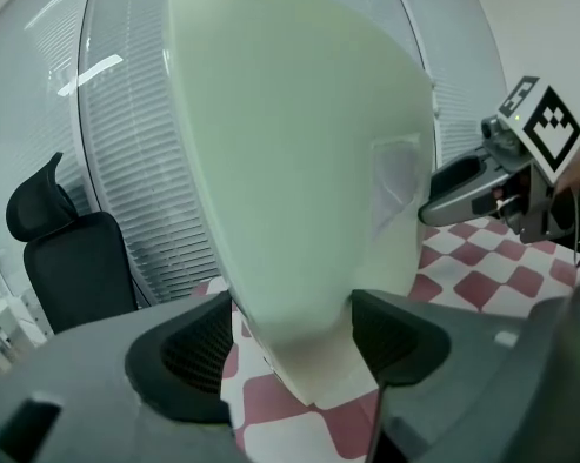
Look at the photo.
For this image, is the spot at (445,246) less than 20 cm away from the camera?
no

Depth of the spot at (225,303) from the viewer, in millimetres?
The spot at (225,303) is at a depth of 81 mm.

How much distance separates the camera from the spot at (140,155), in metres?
In this image, the depth of the spot at (140,155) is roughly 0.340 m.

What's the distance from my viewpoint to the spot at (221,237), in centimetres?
In camera coordinates, the spot at (221,237) has a depth of 5.6 cm.

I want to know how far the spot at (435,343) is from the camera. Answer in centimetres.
Along the camera's viewing axis, the spot at (435,343) is 3.9 cm out.

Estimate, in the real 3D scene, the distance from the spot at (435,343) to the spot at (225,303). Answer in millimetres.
Measured point to point, the spot at (435,343) and the spot at (225,303) are 83 mm apart.

